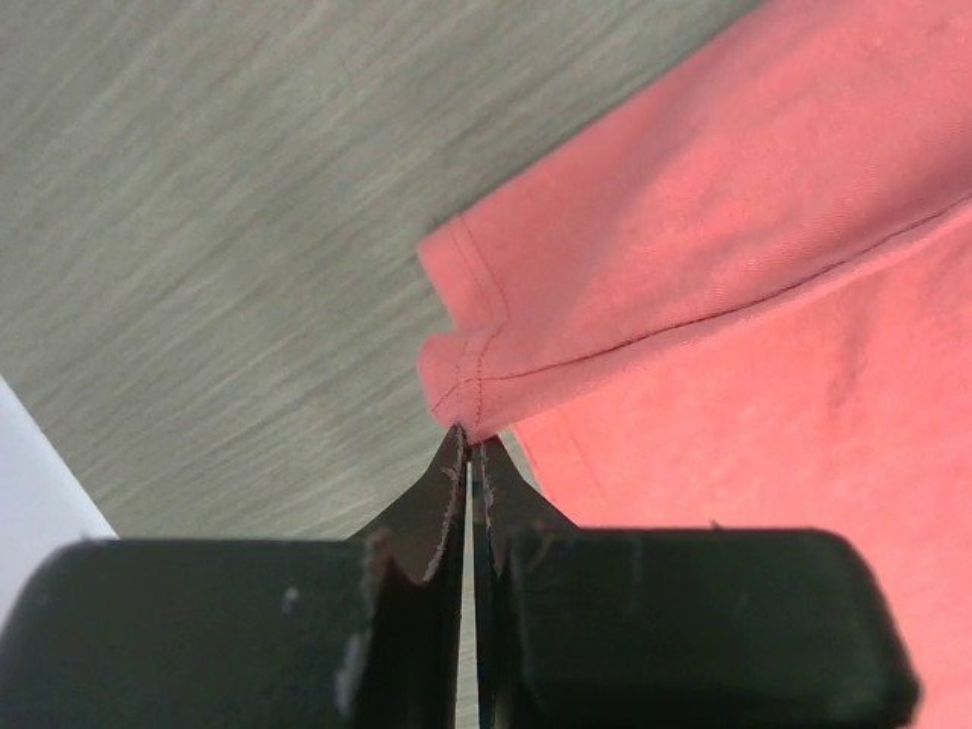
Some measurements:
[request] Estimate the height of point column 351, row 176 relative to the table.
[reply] approximately 0.000 m
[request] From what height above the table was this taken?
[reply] approximately 0.242 m
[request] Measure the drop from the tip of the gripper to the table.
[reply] approximately 0.109 m
